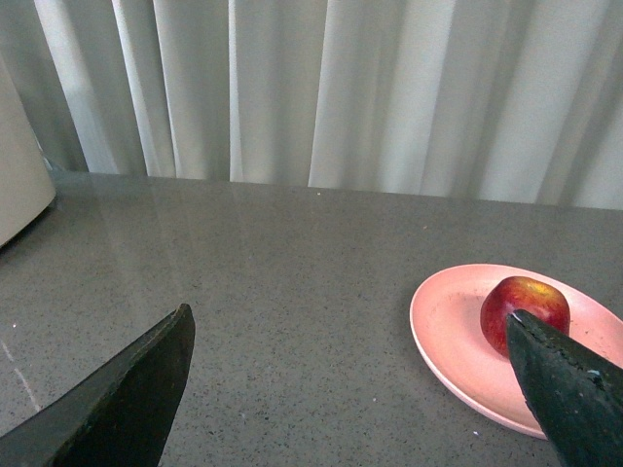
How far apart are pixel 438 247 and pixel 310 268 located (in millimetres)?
195

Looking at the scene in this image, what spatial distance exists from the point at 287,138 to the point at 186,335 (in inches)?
25.69

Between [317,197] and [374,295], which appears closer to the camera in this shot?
[374,295]

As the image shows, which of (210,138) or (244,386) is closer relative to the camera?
(244,386)

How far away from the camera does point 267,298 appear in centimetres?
47.0

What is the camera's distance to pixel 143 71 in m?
0.646

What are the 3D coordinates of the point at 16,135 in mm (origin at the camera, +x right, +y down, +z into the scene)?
(-428, -150, 558)

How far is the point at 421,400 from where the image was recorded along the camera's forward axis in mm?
349

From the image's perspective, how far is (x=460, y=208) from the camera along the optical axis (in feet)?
2.234

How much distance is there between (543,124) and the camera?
626 millimetres

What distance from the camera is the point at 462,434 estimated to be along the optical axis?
0.322m

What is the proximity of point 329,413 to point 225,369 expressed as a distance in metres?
0.110

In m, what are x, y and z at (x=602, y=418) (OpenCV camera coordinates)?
(0.054, 0.033, 0.071)

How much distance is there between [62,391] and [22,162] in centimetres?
38.9

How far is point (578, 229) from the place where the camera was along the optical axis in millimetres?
618

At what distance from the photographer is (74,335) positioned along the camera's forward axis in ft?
1.366

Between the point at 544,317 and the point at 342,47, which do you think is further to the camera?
the point at 342,47

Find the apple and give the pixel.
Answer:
[525,303]
